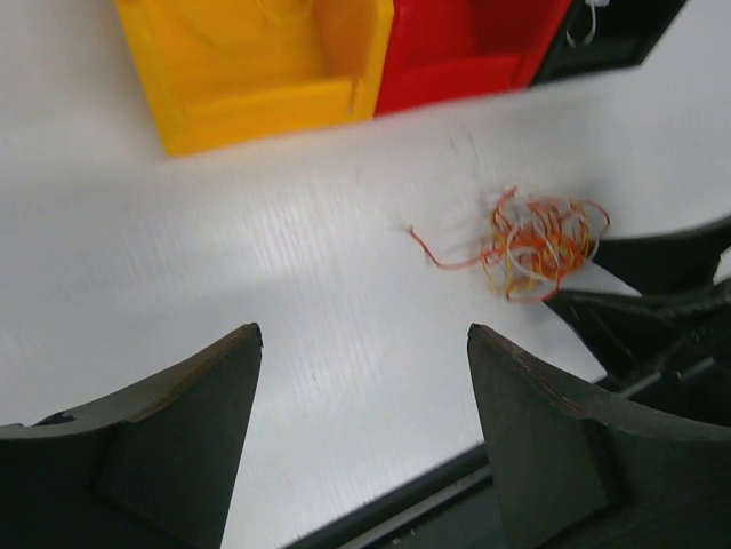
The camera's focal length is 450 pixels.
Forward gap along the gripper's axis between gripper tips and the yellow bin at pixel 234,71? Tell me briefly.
18.0 centimeters in the pointing direction.
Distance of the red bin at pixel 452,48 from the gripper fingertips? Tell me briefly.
25.2 centimeters.
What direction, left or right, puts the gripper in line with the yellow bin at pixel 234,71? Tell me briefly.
Should be left.
